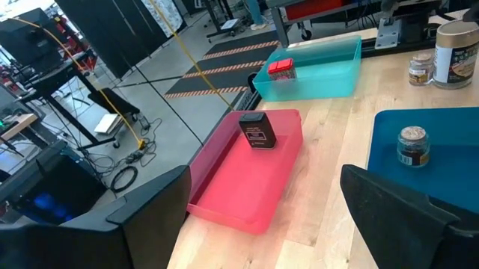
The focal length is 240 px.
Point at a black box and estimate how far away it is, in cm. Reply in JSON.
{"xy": [255, 124], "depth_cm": 50.0}
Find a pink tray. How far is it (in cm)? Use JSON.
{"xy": [240, 174], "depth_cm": 51.3}
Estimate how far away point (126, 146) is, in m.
2.832
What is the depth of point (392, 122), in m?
0.397
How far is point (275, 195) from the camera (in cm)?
41.4
